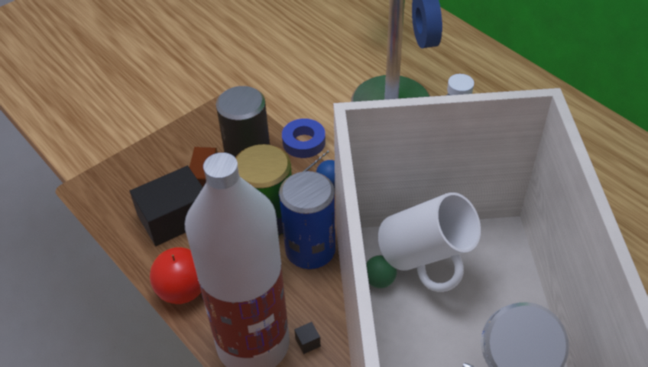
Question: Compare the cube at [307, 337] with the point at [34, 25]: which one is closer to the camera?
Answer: cube at [307, 337]

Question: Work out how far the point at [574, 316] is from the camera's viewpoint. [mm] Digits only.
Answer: 843

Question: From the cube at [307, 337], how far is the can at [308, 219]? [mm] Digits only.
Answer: 137

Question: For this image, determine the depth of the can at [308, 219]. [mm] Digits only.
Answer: 898

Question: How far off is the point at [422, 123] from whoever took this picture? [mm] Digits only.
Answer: 880

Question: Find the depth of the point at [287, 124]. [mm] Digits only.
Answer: 1130

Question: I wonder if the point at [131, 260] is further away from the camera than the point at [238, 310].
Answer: Yes

